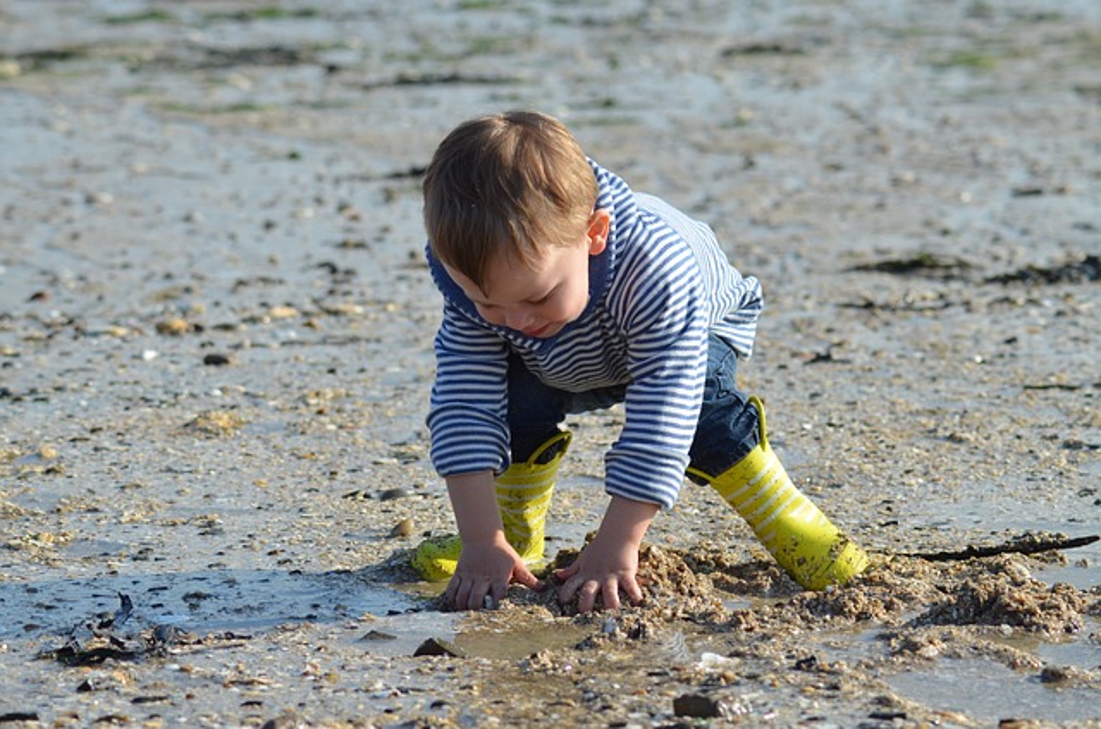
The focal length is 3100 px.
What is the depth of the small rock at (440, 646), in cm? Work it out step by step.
Edges: (413, 654), (466, 655)
Real span ≈ 10.3 cm
Span in pixels = √((466 - 413)² + (655 - 654)²) = 53 px
Distance from the camera = focal length · real span / span in pixels = 3100 · 10.3 / 53 = 602.5 cm
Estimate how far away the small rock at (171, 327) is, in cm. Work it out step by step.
Edges: (155, 326), (191, 326)
Real span ≈ 13.3 cm
Span in pixels = 191 - 155 = 36 px
Distance from the camera = focal length · real span / span in pixels = 3100 · 13.3 / 36 = 1145.3 cm
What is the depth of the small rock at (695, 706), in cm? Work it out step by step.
Edges: (672, 705), (722, 708)
Real span ≈ 8.6 cm
Span in pixels = √((722 - 672)² + (708 - 705)²) = 50 px
Distance from the camera = focal length · real span / span in pixels = 3100 · 8.6 / 50 = 533.2 cm
